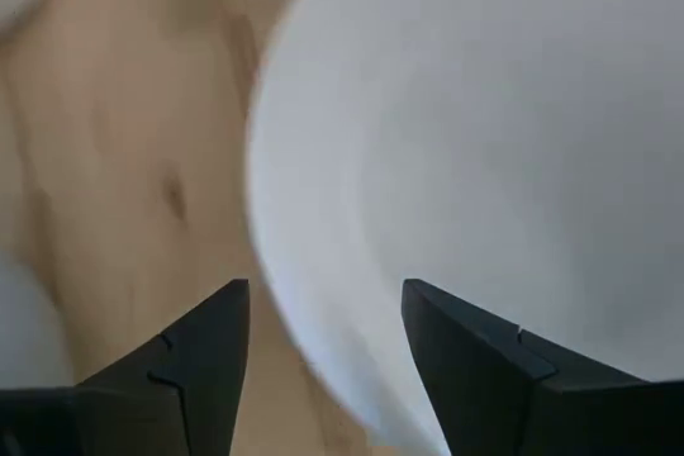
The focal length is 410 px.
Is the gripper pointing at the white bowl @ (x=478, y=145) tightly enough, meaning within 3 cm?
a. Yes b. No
b. No
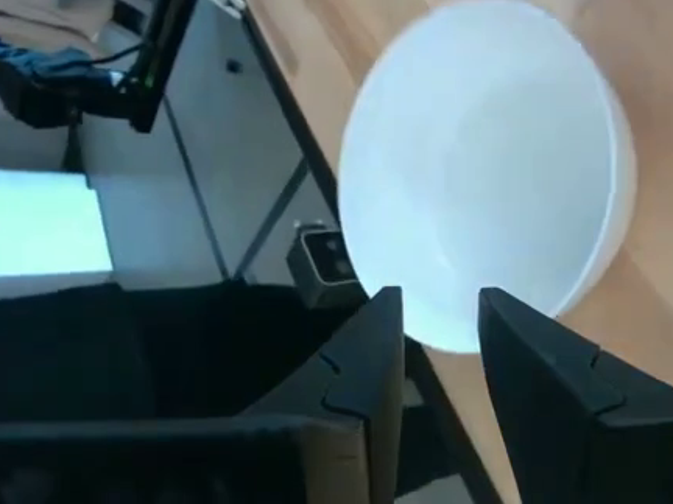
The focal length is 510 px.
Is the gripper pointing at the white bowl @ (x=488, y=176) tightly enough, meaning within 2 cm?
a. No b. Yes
a. No
